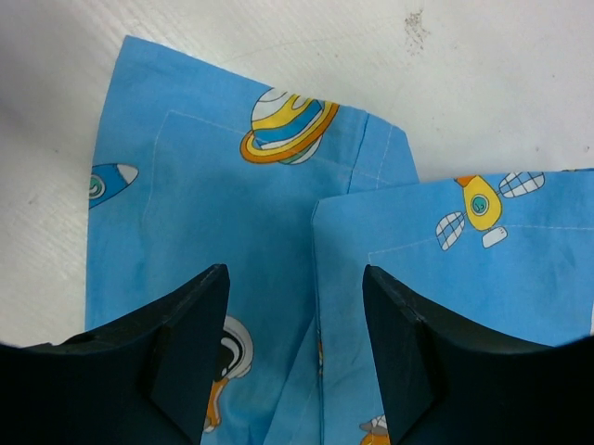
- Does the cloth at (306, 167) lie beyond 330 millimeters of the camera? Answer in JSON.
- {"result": false}
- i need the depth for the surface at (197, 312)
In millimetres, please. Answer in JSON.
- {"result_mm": 104}
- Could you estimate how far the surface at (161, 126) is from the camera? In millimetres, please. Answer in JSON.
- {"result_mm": 168}
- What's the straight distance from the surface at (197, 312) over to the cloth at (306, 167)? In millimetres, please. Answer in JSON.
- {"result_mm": 94}
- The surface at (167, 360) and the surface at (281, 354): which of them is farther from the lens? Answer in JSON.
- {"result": "surface at (281, 354)"}
